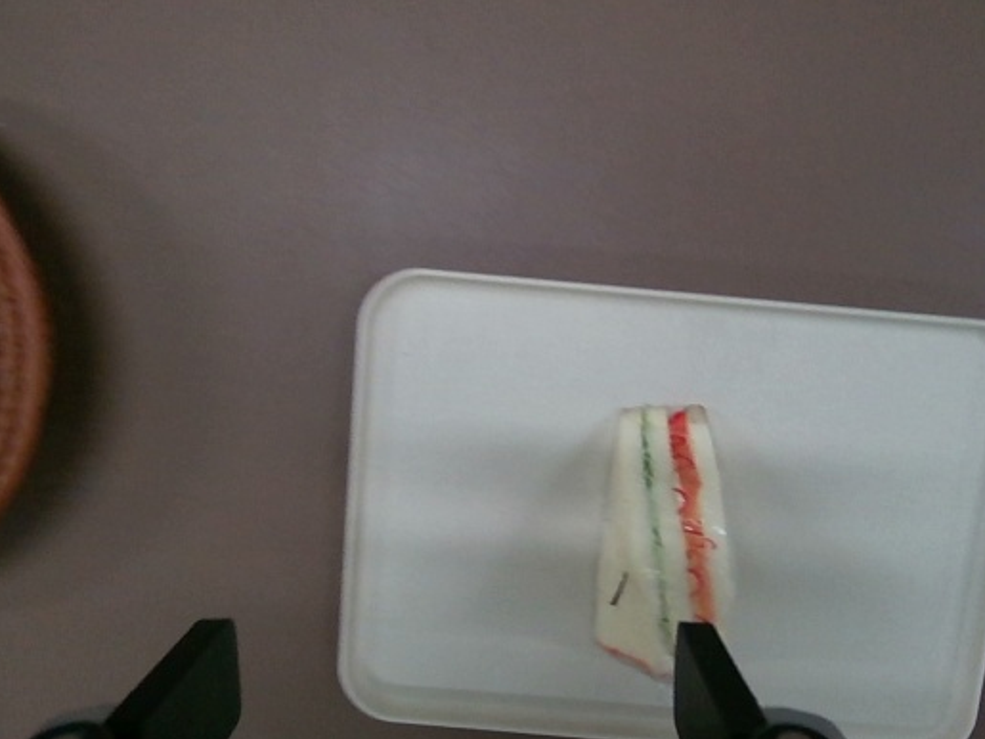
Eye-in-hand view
From fingertips to the tray at column 871, row 429, what's the distance?
a: 0.518 metres
b: 0.337 metres
Answer:
b: 0.337 metres
